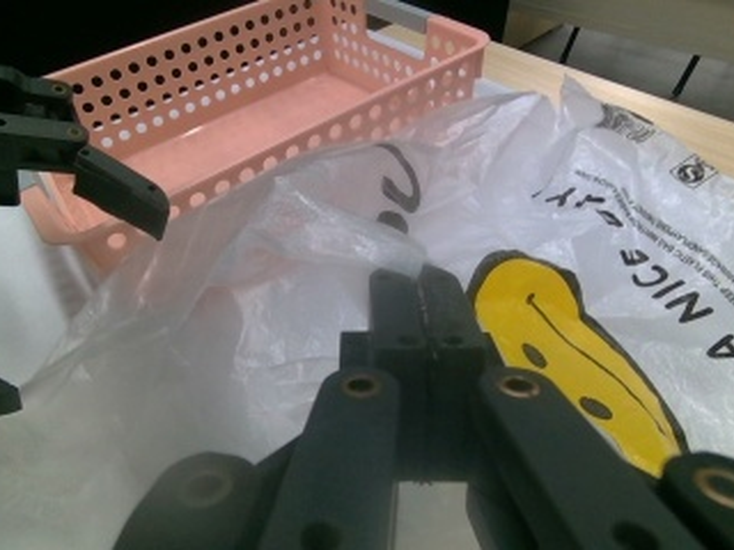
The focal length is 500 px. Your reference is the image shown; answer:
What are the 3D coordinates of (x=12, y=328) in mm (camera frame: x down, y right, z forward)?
(34, -225, 312)

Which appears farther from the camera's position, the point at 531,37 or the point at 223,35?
the point at 531,37

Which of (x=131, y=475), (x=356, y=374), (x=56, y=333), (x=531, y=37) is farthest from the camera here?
(x=531, y=37)

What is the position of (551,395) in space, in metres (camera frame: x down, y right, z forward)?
(0.017, 0.026, 0.069)

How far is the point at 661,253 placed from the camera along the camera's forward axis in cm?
26.3

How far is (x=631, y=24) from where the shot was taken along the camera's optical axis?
138.5 centimetres

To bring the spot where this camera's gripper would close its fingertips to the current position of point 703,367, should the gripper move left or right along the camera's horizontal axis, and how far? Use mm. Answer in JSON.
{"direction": "right", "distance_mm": 153}

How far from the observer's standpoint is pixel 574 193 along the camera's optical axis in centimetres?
28.4

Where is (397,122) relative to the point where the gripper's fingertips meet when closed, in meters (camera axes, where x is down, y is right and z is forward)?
(-0.103, 0.011, 0.202)

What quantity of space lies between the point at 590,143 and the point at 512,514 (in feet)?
0.868

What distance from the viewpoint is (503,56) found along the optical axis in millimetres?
505

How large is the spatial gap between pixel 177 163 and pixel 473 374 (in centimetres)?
39.3

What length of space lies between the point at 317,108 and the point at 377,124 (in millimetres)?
165

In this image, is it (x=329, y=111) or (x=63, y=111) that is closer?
(x=63, y=111)

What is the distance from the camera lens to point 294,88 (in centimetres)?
48.0

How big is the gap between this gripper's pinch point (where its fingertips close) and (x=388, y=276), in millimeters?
15

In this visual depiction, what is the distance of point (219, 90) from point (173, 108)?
0.045 metres

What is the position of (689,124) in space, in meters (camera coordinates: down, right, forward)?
(-0.119, 0.256, 0.394)

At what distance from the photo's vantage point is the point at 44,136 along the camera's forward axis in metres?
0.180

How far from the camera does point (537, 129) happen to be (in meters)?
0.291

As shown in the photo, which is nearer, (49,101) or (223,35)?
(49,101)

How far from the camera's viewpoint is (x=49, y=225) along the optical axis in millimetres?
239

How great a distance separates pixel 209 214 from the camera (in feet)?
0.813

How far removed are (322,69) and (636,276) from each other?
13.94 inches

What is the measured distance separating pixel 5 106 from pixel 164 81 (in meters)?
0.231

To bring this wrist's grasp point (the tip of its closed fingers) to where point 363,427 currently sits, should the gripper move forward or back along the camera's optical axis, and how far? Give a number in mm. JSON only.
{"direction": "back", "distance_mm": 49}

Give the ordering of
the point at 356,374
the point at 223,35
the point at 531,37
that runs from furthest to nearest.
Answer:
the point at 531,37 > the point at 223,35 > the point at 356,374
